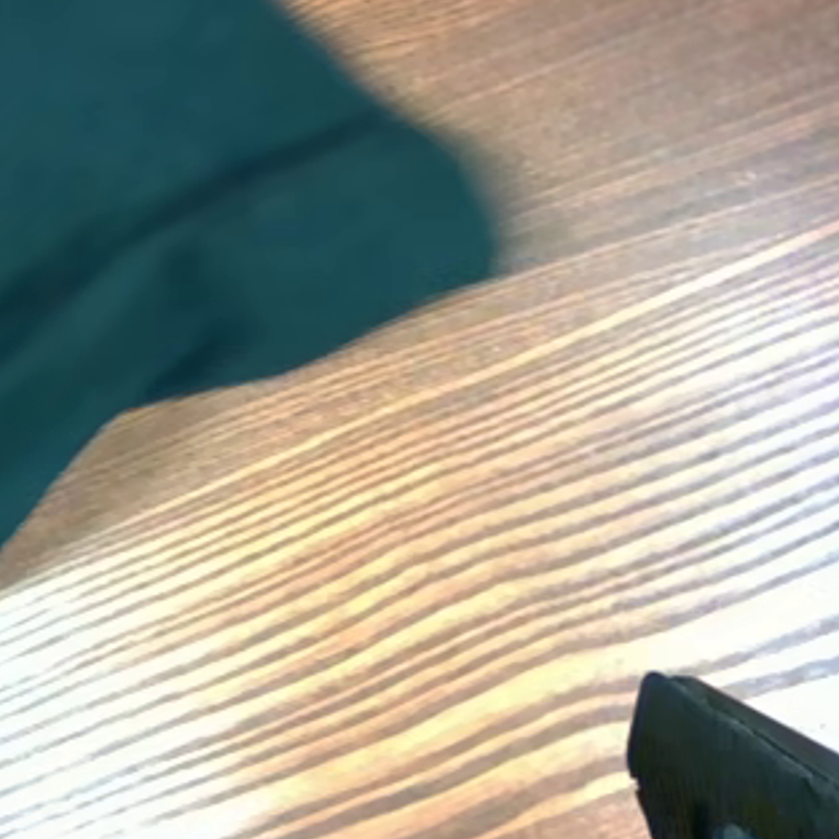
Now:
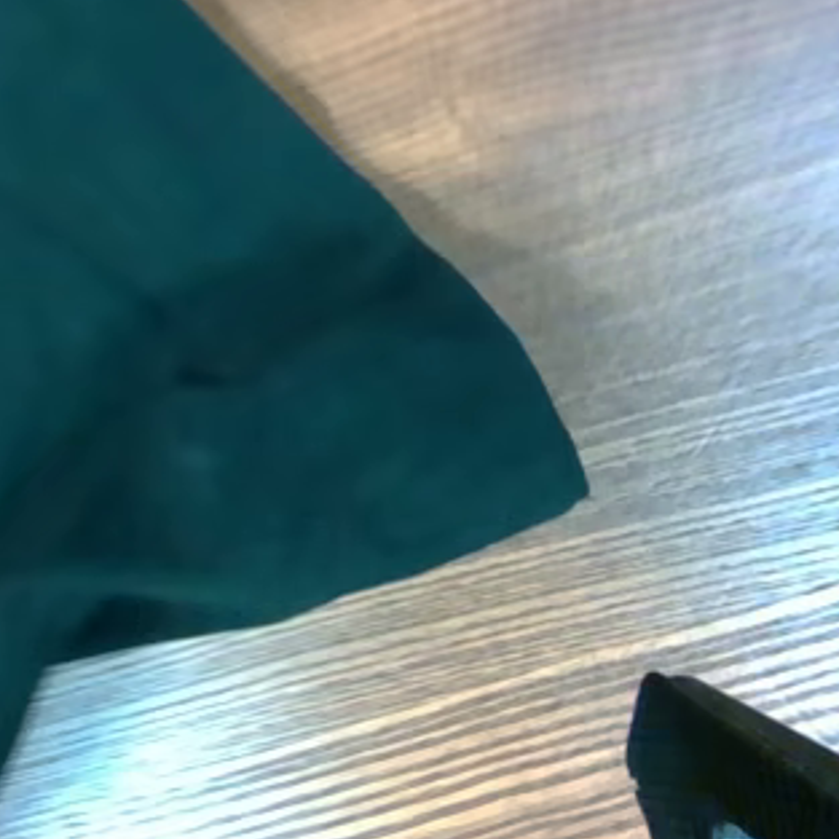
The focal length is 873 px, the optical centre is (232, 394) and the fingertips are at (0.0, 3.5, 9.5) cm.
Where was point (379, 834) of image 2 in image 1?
[357, 512]
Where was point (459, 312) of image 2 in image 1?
[396, 145]
